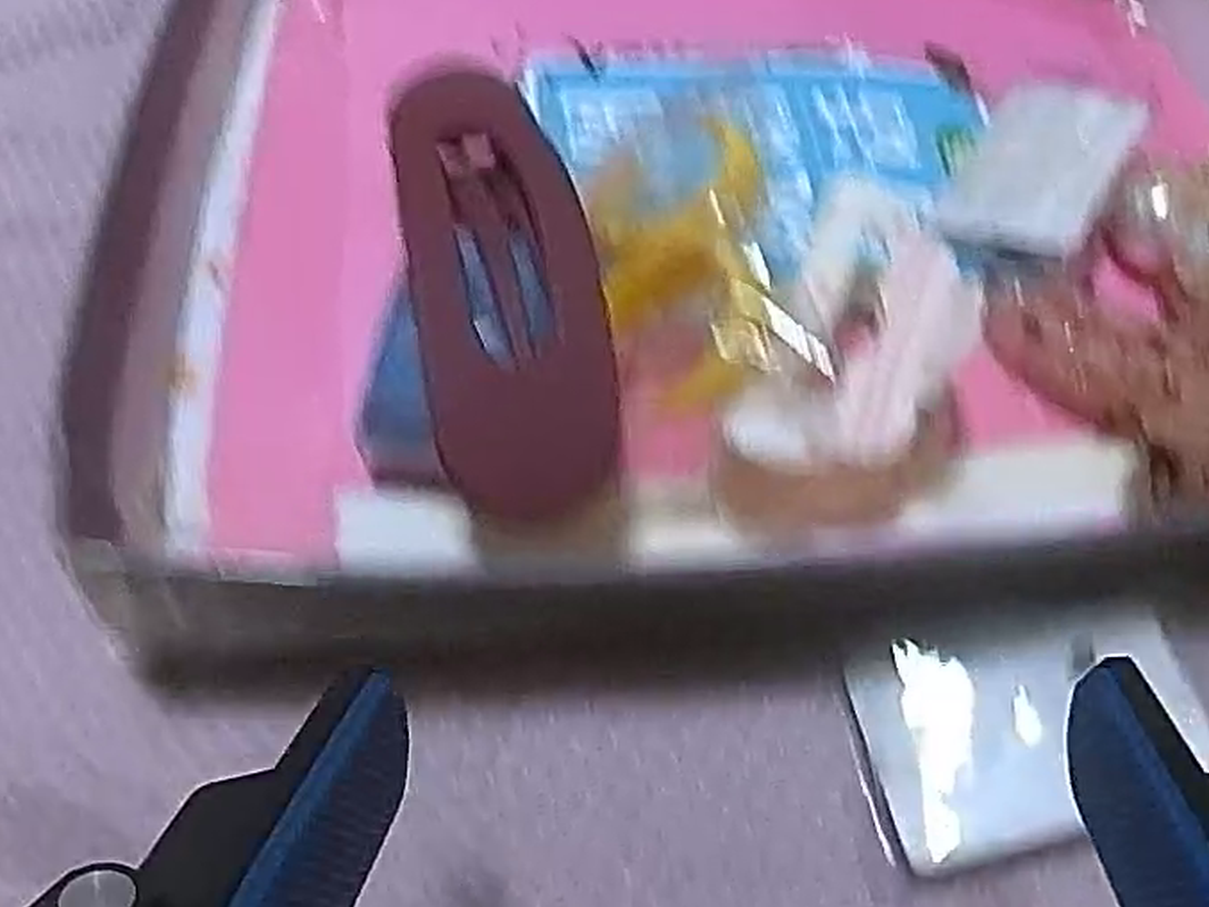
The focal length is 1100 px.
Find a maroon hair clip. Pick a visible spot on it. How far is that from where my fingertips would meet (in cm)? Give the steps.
Where the fingertips would meet: at (728, 694), depth ~ 13.1 cm
Maroon hair clip: at (499, 238), depth ~ 18.8 cm
Forward = object depth - fingertip depth = 18.8 - 13.1 = 5.7 cm
Right of the fingertips ~ -4.0 cm
Down from the fingertips ~ -6.4 cm
Straight-line distance = sqrt(forward**2 + right**2 + down**2) = sqrt(5.7**2 + (-4.0)**2 + (-6.4)**2) = 9.5 cm
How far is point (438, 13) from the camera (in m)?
0.275
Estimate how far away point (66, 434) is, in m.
0.146
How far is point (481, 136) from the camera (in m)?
0.207
